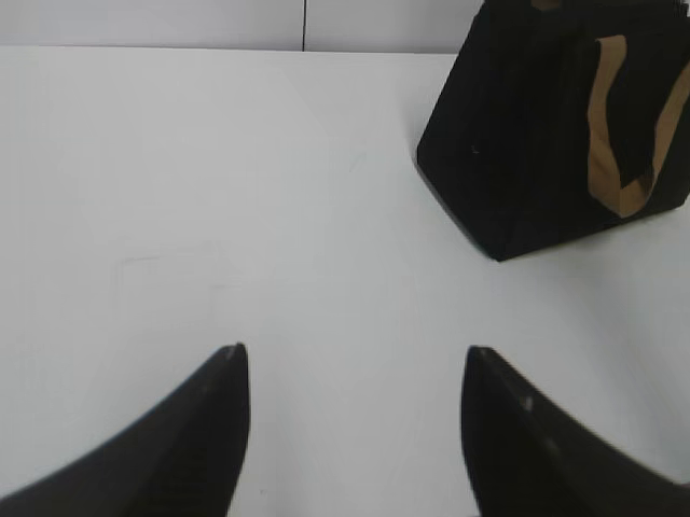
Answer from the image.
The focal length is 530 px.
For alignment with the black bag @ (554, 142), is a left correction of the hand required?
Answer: no
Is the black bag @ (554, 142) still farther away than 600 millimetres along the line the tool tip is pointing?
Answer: no
